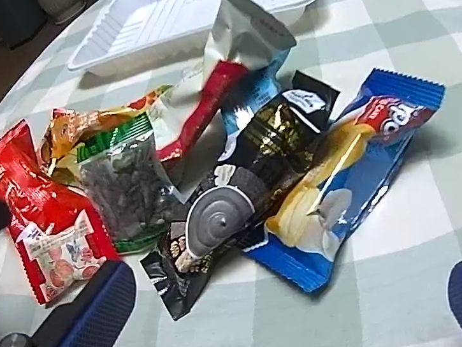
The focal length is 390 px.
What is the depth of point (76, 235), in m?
0.218
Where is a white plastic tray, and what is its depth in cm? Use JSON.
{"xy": [162, 15], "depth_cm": 46.4}
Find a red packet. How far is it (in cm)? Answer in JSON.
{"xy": [60, 237], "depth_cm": 21.5}
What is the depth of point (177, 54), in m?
0.374
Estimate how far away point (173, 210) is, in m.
0.232
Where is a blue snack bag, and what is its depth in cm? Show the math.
Pixel: (360, 154)
Edges: (318, 153), (383, 195)
Span in pixels = √((383 − 318)² + (195 − 153)²) = 77 px
Actual span ≈ 4.3 cm
Depth = focal length × actual span / span in pixels = 390 × 4.3 / 77 = 21.8 cm
